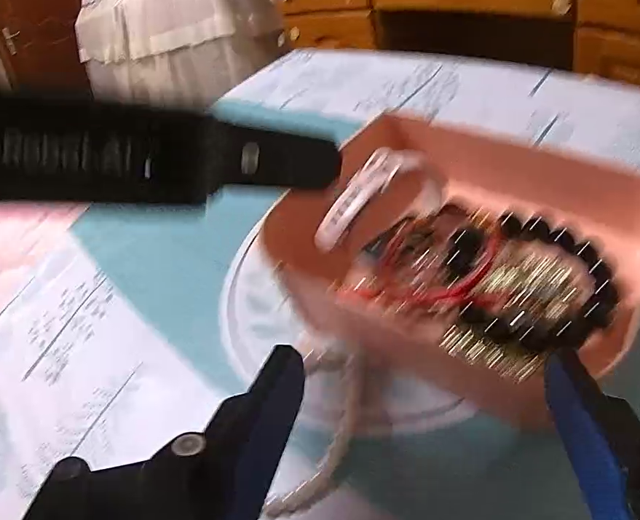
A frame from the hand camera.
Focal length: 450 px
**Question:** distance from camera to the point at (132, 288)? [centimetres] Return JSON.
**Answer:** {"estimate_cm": 28.5}

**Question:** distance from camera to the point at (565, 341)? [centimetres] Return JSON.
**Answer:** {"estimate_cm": 16.6}

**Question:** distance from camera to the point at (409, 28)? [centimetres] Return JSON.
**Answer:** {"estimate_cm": 116.0}

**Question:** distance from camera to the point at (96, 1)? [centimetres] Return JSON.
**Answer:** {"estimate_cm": 219.2}

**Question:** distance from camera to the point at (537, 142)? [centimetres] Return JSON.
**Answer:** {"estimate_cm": 26.3}

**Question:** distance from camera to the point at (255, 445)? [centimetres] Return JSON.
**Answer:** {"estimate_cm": 8.3}

